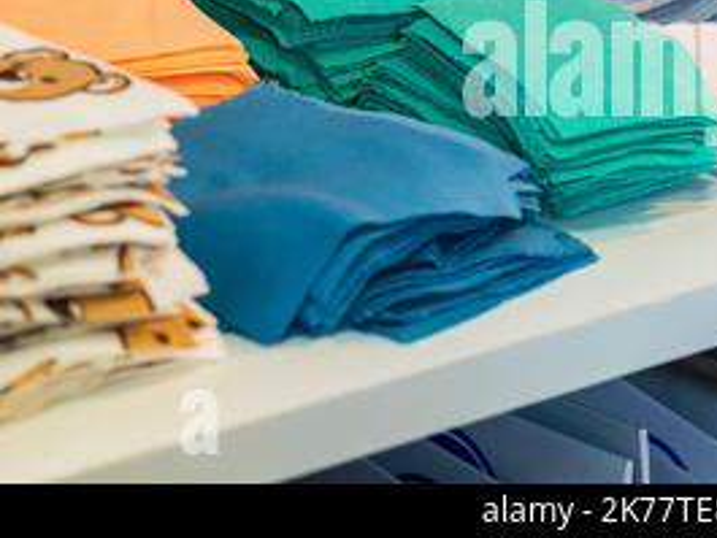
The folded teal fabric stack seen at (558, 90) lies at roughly 170 centimeters from the camera.
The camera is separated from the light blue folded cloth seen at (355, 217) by 156 centimeters.
